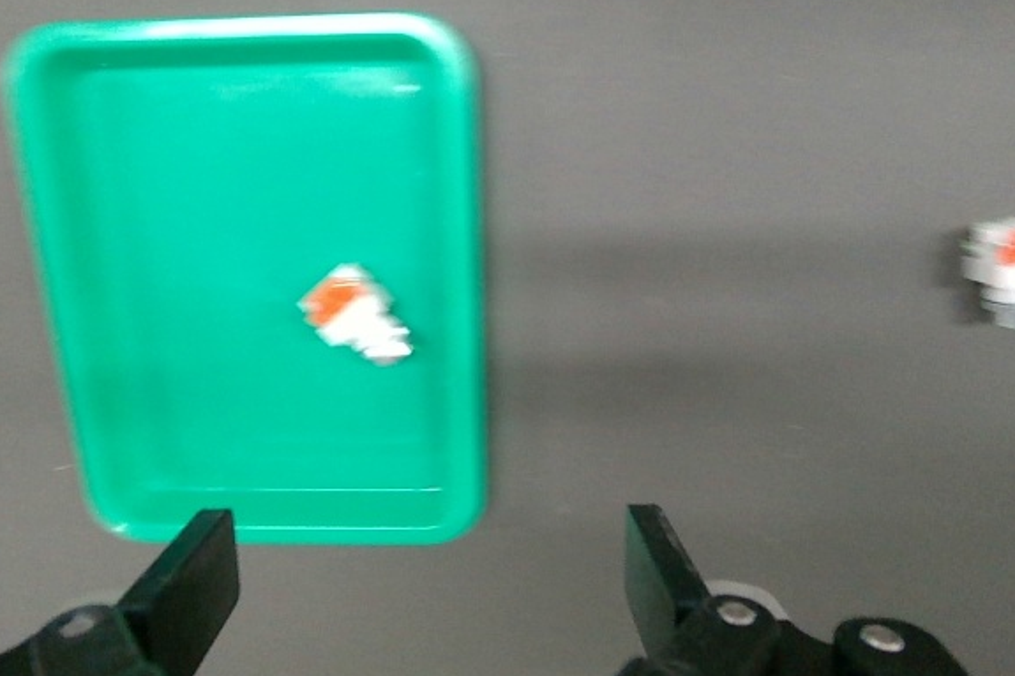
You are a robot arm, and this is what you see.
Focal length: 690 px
(1) In an unaltered print of this photo, which half, right or left, should you tell a friend to check for the green tray at 172,216?
Solution: left
(2) Suppose a drawer is sized exactly for the orange block at 357,315. Could the green tray at 172,216 go in it?
Solution: no
(3) Is the arm less likely to bump nearby things while moving the green tray at 172,216 than while moving the orange block at 357,315?
Solution: no
(4) With the gripper at the image centre, which of its sides is more likely to bump the green tray at 172,216, right or left?
Solution: left
